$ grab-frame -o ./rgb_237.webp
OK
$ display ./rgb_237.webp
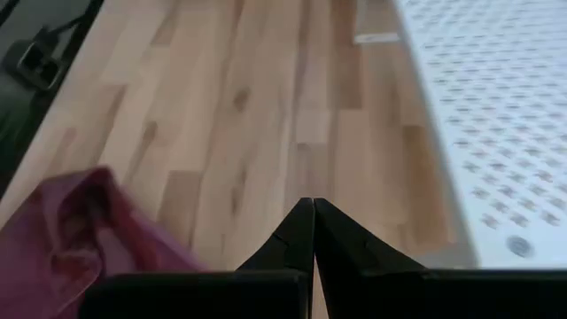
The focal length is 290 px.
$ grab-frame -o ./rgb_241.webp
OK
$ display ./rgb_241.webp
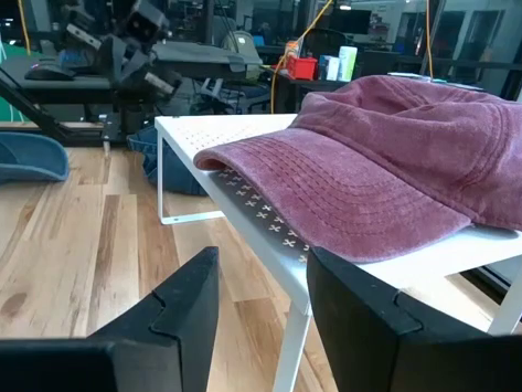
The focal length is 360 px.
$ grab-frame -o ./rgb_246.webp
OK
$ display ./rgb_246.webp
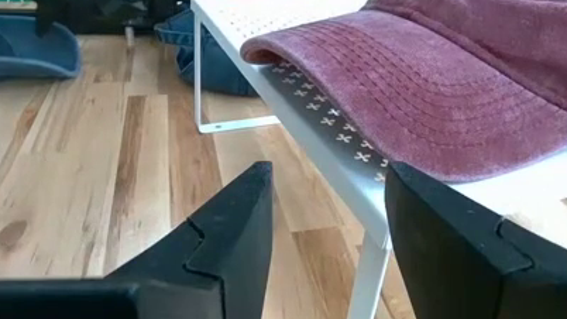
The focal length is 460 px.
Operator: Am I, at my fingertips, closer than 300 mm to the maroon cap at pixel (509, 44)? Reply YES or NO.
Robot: YES
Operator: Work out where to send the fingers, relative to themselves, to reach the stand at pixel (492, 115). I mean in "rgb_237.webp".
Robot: Should be 122 mm to the right, 18 mm up and 88 mm forward.
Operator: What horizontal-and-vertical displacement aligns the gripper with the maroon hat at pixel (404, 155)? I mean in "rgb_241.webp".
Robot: It needs 88 mm to the right and 8 mm up.
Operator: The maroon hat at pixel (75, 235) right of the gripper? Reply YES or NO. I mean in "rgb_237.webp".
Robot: NO
